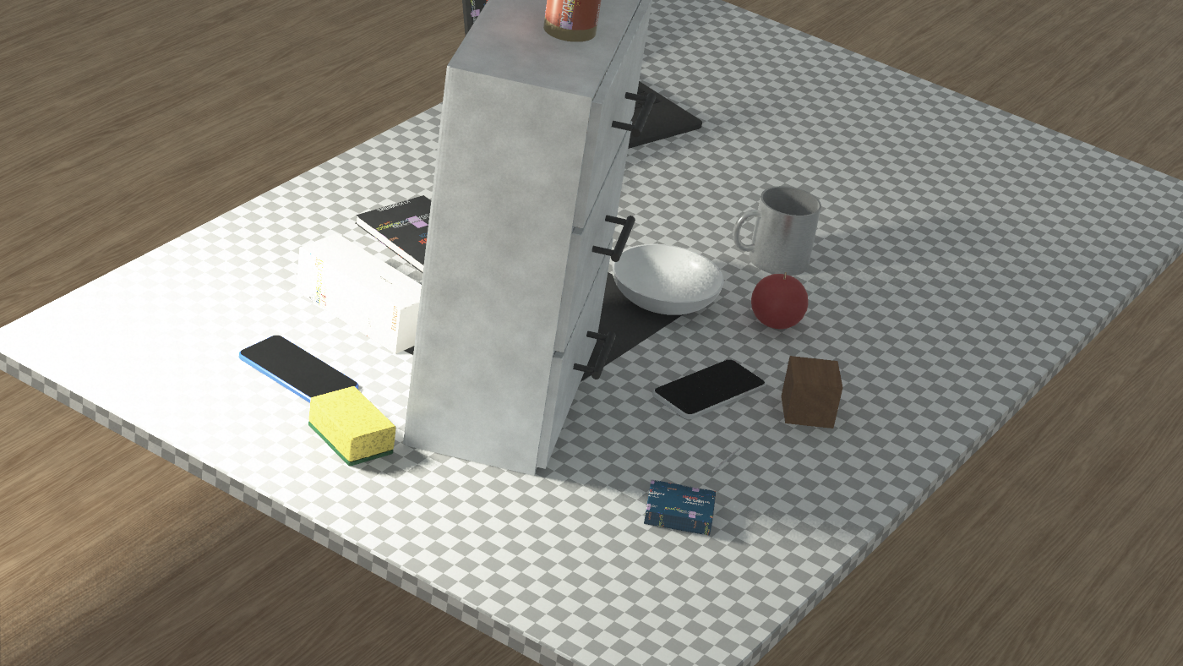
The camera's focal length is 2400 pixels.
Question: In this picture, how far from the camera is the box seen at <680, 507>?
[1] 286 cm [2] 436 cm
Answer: [1]

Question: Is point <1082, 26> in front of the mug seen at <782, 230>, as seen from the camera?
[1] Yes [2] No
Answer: [2]

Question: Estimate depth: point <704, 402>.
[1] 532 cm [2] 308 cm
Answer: [2]

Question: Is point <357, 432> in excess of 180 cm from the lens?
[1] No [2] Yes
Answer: [2]

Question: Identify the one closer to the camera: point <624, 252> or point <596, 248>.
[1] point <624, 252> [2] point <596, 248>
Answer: [2]

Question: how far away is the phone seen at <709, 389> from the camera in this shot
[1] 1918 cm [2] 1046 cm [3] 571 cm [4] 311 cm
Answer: [4]

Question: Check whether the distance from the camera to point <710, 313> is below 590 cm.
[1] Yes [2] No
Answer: [1]

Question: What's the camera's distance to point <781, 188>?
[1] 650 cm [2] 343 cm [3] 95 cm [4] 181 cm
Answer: [2]

